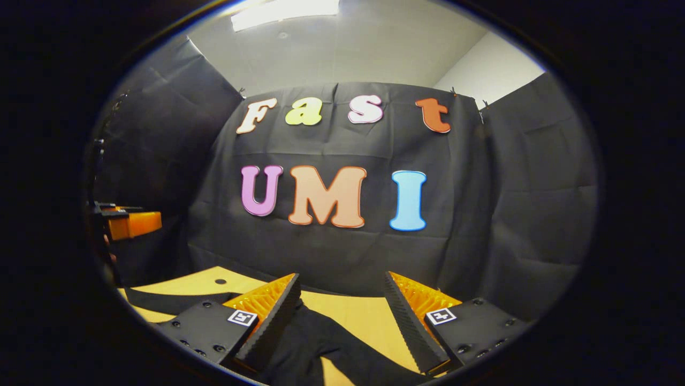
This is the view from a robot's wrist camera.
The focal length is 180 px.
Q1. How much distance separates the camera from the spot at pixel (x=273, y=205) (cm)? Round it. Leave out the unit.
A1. 85

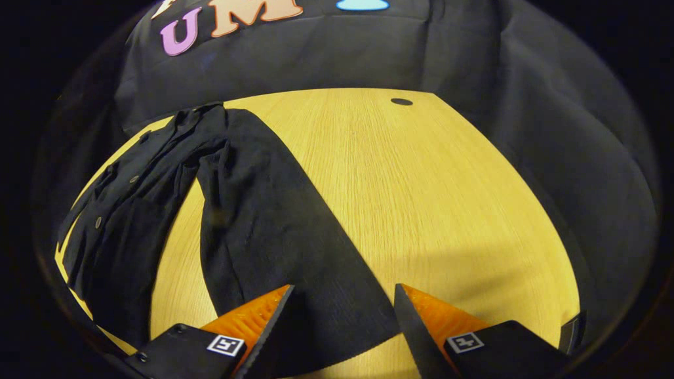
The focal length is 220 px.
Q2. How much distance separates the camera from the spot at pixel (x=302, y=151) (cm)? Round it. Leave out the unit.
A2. 30

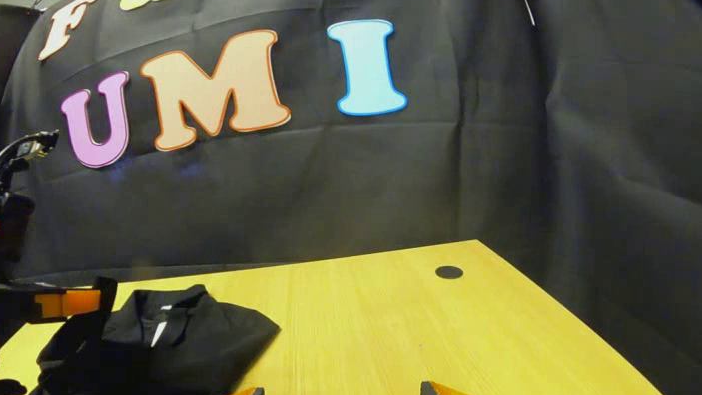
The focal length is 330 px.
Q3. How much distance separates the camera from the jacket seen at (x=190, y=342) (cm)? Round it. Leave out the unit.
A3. 39

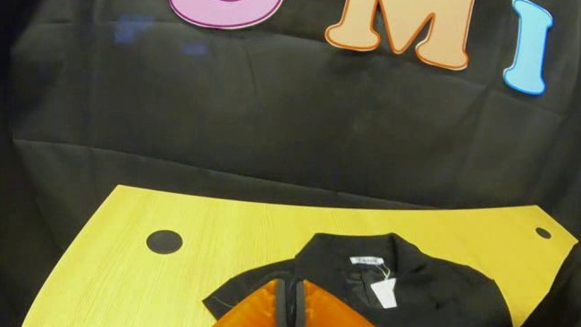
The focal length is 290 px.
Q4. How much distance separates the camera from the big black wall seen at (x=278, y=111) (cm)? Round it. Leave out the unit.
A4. 55

